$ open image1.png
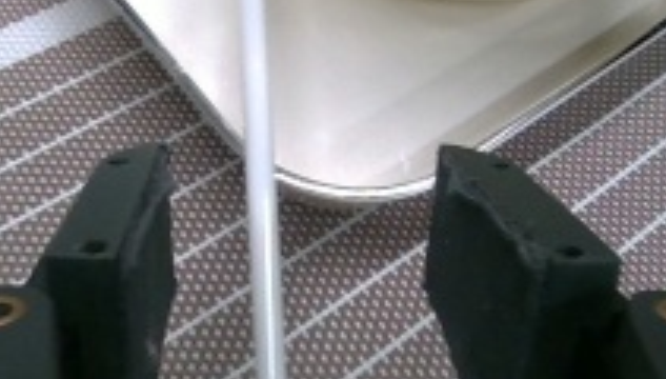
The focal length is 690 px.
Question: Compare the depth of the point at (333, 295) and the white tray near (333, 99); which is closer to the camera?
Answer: I'd say the point at (333, 295).

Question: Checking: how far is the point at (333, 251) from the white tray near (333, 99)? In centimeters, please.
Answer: Just about 3.7 cm.

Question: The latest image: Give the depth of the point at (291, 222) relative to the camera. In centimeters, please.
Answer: Close to 14.2 cm.

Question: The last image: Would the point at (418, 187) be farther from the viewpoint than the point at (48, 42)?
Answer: no

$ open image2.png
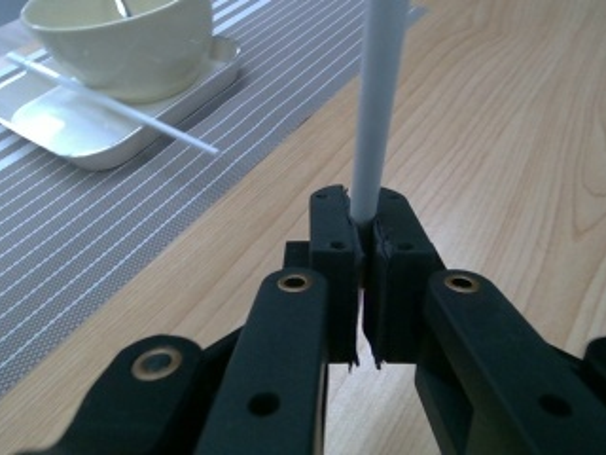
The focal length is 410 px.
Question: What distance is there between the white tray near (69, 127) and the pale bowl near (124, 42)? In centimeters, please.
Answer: 8.7 cm or so.

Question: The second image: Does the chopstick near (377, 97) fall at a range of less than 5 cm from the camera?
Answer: no

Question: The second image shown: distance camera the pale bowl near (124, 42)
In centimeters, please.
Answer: About 24.4 cm from the camera.

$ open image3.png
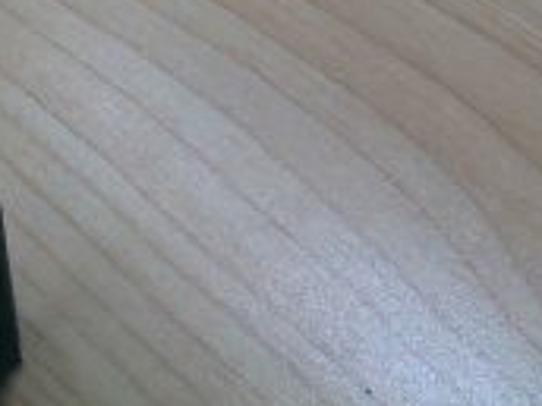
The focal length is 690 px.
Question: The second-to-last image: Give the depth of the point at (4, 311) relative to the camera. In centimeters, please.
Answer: The camera is 20.2 cm from the point at (4, 311).

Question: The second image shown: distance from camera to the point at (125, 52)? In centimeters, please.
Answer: Somewhere near 25.1 cm.

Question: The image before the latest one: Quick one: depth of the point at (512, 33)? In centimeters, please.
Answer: That's 30.1 cm.

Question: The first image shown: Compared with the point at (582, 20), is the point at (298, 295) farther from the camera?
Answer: no

